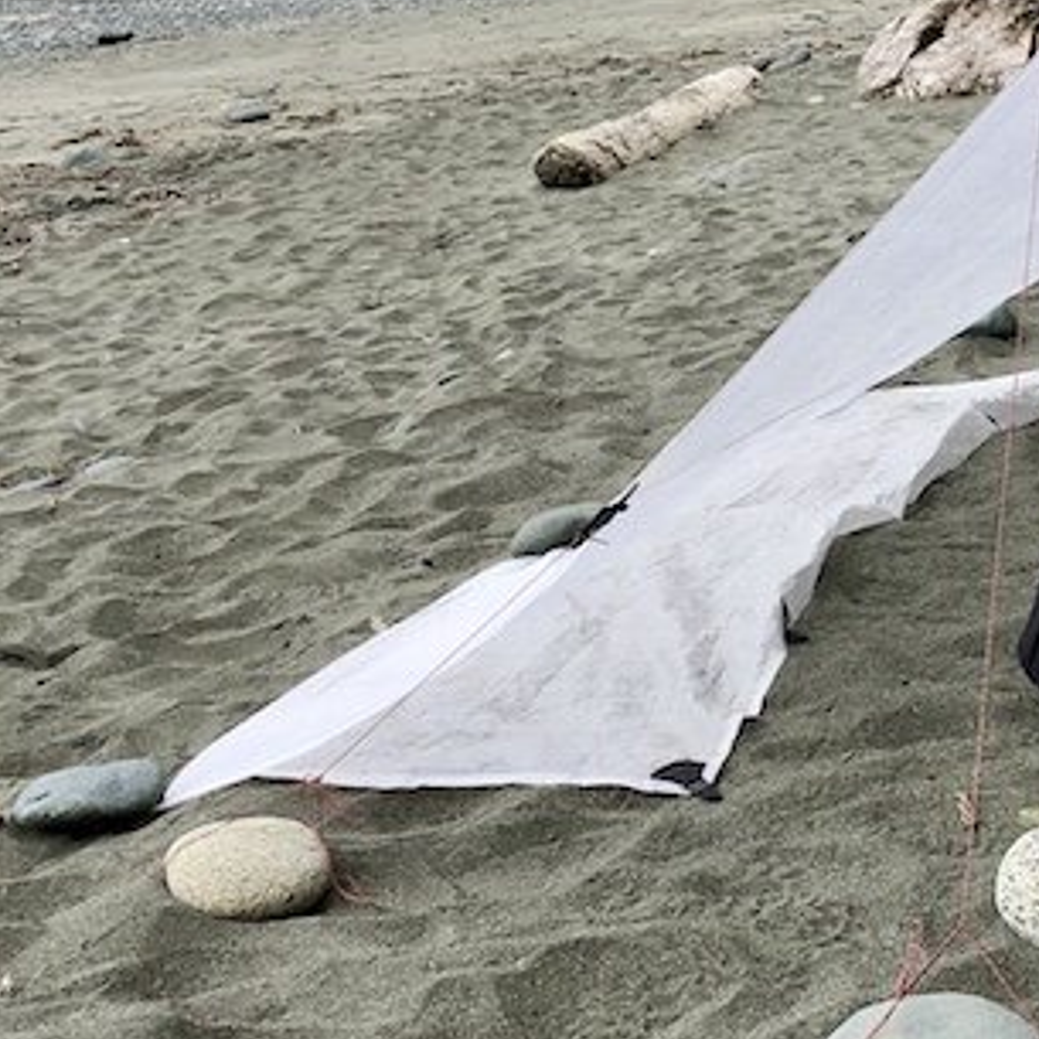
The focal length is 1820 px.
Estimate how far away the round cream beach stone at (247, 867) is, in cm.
385.2
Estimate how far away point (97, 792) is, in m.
4.223
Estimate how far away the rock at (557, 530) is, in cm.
532.0
